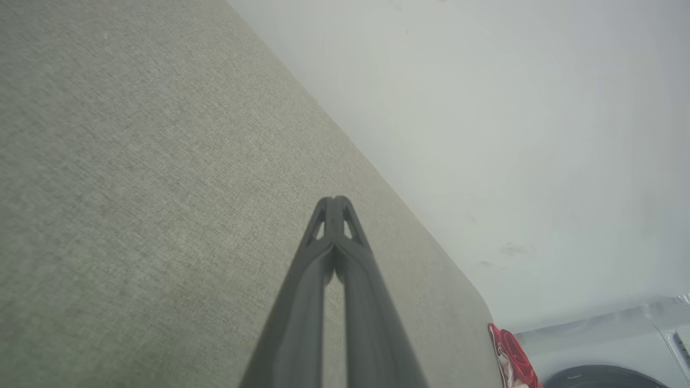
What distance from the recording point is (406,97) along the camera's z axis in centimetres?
58.8

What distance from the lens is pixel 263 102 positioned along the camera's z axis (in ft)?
0.958

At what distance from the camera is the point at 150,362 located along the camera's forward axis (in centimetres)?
12.8

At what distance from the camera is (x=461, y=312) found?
0.449 meters

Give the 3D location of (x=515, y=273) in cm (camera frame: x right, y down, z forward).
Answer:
(57.4, 29.6, 86.5)

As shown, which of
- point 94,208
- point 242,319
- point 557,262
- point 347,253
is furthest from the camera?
point 557,262

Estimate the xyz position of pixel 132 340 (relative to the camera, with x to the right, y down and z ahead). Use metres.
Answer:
(-0.107, 0.078, 0.126)

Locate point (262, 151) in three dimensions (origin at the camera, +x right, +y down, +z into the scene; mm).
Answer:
(-78, -33, 250)

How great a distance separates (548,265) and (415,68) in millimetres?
763

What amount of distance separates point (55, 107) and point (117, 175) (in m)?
0.050

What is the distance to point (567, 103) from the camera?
546 mm

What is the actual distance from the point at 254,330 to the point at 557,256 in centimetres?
96.2

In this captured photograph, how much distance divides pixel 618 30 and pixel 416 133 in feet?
1.376

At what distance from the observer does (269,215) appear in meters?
0.221

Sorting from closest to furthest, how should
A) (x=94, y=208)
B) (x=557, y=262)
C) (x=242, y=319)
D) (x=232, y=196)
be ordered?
(x=94, y=208) < (x=242, y=319) < (x=232, y=196) < (x=557, y=262)

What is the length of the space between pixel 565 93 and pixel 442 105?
251 mm

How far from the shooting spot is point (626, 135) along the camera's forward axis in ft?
1.845

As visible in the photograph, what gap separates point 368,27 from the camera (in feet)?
1.701

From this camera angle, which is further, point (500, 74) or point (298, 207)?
point (500, 74)

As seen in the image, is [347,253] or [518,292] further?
[518,292]

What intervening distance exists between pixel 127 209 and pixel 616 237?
1089mm

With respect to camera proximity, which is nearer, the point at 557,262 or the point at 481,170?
the point at 481,170

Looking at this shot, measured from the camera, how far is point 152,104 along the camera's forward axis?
186 mm
